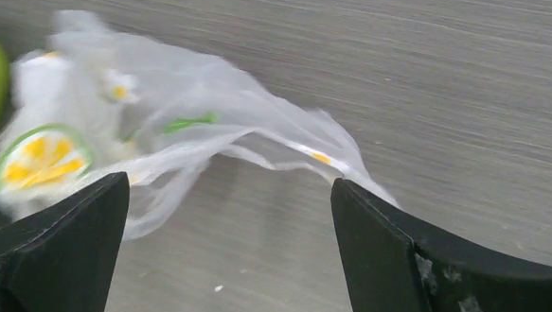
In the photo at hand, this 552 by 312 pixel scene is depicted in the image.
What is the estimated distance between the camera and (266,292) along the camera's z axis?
1.279ft

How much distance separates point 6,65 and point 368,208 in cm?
51.2

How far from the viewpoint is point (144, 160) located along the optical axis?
26.3cm

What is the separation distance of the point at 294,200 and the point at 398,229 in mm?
305

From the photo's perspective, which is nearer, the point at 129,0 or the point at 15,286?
the point at 15,286

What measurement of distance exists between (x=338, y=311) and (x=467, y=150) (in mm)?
186

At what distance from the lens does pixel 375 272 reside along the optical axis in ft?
0.356

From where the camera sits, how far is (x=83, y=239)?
0.345ft

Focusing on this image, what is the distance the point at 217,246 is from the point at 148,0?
0.976 feet

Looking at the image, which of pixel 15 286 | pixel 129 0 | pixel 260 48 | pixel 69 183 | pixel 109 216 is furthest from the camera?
pixel 129 0

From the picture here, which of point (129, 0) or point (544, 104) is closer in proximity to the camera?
point (544, 104)

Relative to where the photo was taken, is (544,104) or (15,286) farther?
(544,104)

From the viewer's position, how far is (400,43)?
1.365ft

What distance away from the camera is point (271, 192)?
40.6 centimetres

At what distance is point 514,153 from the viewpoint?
1.258ft

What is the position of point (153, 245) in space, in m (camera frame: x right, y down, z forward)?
(-0.126, 0.092, 0.413)

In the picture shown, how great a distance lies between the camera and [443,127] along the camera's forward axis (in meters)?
0.396

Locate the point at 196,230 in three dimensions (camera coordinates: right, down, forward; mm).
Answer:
(-81, 75, 409)

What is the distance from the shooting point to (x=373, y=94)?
0.410 meters

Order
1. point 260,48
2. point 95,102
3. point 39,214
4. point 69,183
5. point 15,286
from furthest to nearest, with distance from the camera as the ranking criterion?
1. point 260,48
2. point 95,102
3. point 69,183
4. point 39,214
5. point 15,286

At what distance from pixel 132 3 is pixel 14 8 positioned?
173 mm

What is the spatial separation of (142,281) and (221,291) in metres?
0.083

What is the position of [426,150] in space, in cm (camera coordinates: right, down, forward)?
(13.8, -0.5, 39.4)
